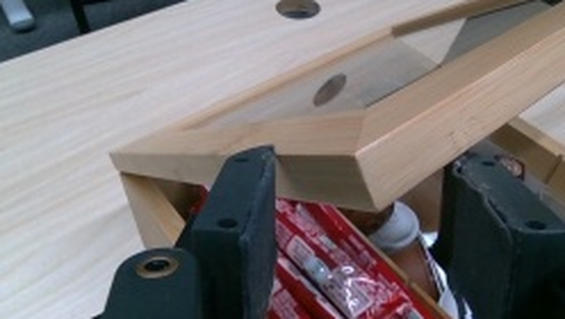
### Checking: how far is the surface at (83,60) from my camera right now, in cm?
approx. 48.3 centimetres

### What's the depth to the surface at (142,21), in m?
approx. 0.532 metres

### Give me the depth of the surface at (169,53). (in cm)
approx. 49.3 centimetres

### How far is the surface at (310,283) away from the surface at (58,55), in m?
approx. 0.376 metres

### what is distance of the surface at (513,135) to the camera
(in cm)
approx. 31.4 centimetres

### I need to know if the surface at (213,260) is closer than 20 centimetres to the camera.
yes

